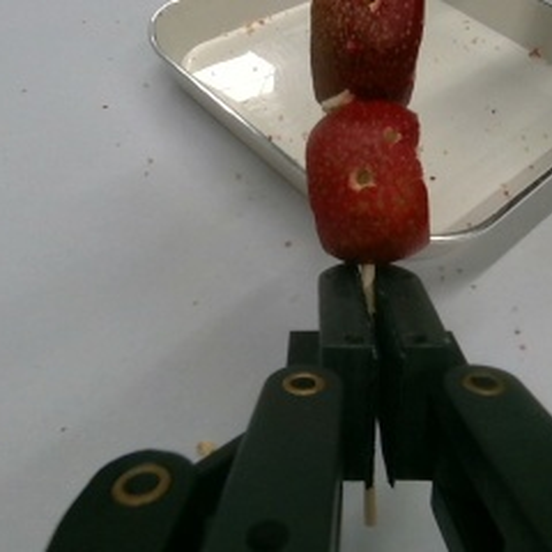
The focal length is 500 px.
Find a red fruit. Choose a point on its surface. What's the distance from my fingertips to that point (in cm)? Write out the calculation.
Where the fingertips would meet: pixel (355, 309), depth ≈ 11.4 cm
Red fruit: pixel (369, 192), depth ≈ 7.6 cm
Ahead = object depth − fingertip depth = 7.6 − 11.4 = -3.8 cm
Right of the fingertips ≈ -0.1 cm
Down from the fingertips ≈ -2.0 cm
Straight-line distance = √(ahead² + right² + down²) = √((-3.8)² + (-0.1)² + (-2.0)²) = 4.3 cm
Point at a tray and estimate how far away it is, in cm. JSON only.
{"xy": [530, 88], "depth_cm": 20.4}
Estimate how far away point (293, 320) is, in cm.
13.9
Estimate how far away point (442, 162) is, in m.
0.17
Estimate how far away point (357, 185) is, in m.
0.08
